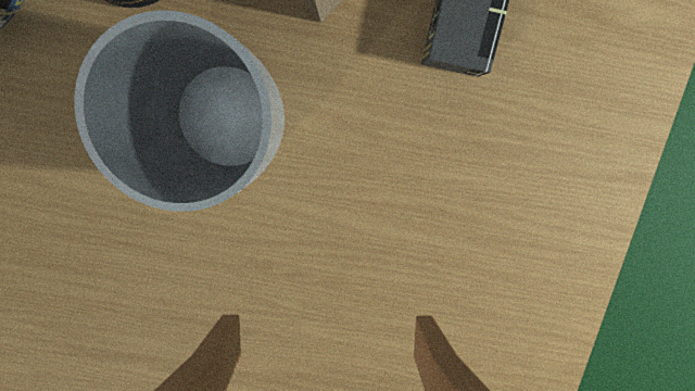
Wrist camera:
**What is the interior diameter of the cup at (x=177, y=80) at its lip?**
3.2 inches

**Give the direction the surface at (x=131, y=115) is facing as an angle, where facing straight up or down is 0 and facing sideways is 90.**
85°

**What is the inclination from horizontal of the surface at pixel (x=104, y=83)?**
89°

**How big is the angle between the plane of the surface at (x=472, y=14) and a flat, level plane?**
0°

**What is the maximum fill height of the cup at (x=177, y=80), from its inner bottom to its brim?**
3.1 inches

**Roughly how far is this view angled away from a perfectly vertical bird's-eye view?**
11°

